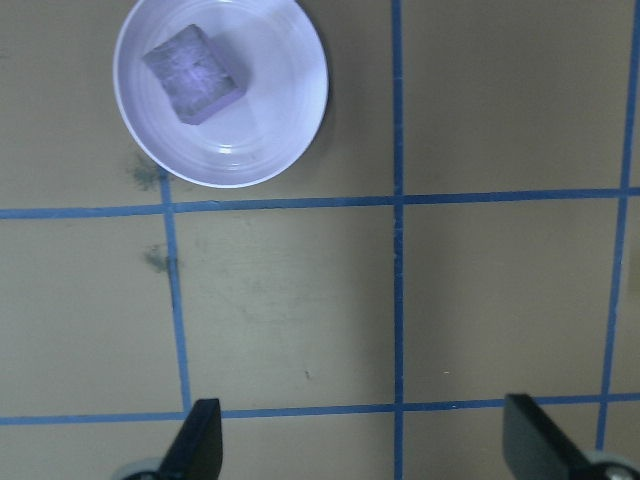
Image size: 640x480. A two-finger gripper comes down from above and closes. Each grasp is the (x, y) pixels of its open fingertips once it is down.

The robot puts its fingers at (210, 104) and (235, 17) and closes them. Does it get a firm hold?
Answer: No

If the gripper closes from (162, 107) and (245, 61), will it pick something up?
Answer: Yes

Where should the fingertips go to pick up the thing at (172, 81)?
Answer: [[163, 100], [233, 54]]

